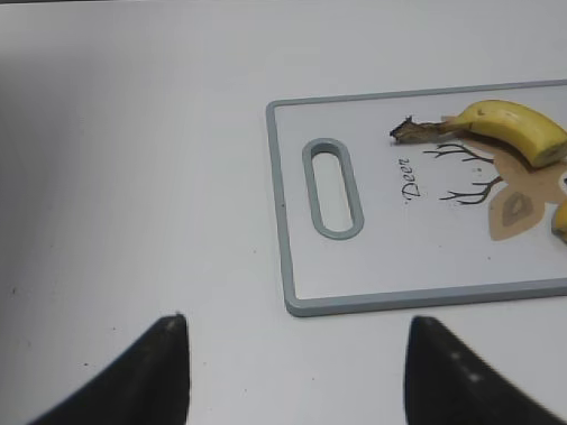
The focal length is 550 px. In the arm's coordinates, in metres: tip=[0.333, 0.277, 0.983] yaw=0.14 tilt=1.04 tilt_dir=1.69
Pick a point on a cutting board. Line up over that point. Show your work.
Cutting board: at (295, 285)
Spot straight below the gripper: below the picture
Error right in the picture ≈ 0.013 m
Error up in the picture ≈ 0.154 m
Picture right, in the arm's axes = (cos(yaw), sin(yaw)) = (cos(0.14), sin(0.14)) = (0.990, 0.140)
Picture up, in the arm's axes = (-sin(yaw), cos(yaw)) = (-0.140, 0.990)
Move = error right × picture right + error up × picture up = 0.013 × (0.990, 0.140) + 0.154 × (-0.140, 0.990) = (-0.009, 0.154) m
New position = tip + move = (0.333, 0.277) + (-0.009, 0.154) = (0.324, 0.431) m
Distance to move = √((-0.009)² + 0.154²) = 0.154 m
Lined up before moving (within 0.02 m)? 0.154 ≥ 0.02, so no
